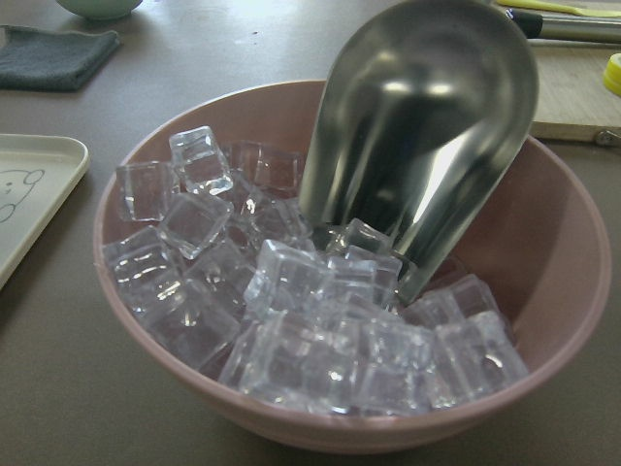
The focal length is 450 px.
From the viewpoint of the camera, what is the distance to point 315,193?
0.759ft

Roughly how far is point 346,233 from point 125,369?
5.28 inches

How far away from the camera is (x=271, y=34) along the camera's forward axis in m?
0.549

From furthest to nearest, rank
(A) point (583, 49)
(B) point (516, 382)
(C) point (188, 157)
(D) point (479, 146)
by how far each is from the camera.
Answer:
(A) point (583, 49) > (C) point (188, 157) > (D) point (479, 146) > (B) point (516, 382)

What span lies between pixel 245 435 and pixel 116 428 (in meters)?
0.061

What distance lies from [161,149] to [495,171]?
152 millimetres

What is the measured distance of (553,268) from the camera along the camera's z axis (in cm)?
18.9

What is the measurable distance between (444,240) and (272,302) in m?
0.084

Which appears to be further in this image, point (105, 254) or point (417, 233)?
point (417, 233)

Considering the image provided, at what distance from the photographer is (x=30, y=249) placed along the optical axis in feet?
0.958

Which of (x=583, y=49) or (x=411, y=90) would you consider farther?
(x=583, y=49)

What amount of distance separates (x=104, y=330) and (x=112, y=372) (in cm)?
2.8

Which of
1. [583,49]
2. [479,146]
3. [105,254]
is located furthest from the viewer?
[583,49]

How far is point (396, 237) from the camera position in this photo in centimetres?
21.2

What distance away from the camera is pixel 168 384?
22.7 centimetres

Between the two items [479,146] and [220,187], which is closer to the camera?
[479,146]

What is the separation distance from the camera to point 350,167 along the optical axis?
0.218 metres

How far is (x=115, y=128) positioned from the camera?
1.299ft

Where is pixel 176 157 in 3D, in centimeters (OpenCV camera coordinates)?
(-6.5, -3.8, 21.8)

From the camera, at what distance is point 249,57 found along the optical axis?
19.73 inches

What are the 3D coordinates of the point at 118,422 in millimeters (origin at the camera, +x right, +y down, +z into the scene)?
(-91, 89, 214)

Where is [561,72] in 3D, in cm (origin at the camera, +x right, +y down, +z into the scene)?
(25.0, -16.3, 44.9)

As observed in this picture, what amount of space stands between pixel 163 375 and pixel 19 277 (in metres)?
0.121
